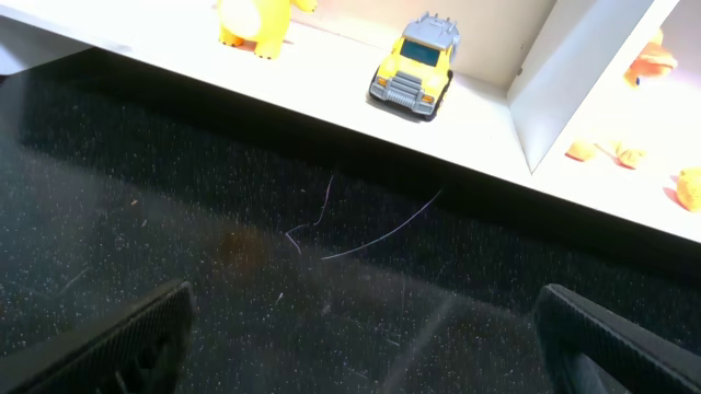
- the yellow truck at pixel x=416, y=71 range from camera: 12.0 inches
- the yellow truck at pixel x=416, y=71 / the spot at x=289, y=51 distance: 5.7 inches
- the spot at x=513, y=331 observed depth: 10.9 inches
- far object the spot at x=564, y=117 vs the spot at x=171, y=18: the spot at x=171, y=18
